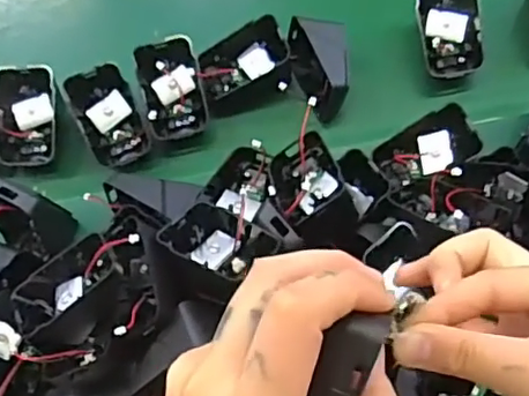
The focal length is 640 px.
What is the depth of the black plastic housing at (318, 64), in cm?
47.3
